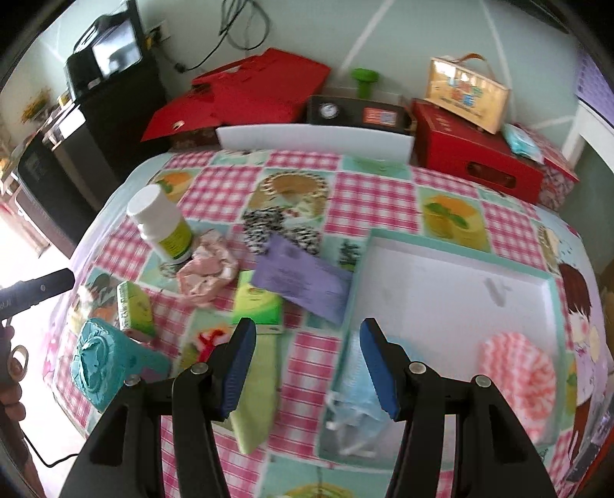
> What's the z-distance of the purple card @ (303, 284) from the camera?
21.3 centimeters
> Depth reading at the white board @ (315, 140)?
39.7 centimeters
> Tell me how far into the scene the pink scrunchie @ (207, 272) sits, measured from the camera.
24.1 centimeters
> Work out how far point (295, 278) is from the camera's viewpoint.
21.4 centimeters
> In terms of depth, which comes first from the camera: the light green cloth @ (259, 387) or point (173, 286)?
The light green cloth @ (259, 387)
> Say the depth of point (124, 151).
50.9 centimeters
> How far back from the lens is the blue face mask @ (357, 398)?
15.6 centimeters
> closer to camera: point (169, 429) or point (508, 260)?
Point (169, 429)
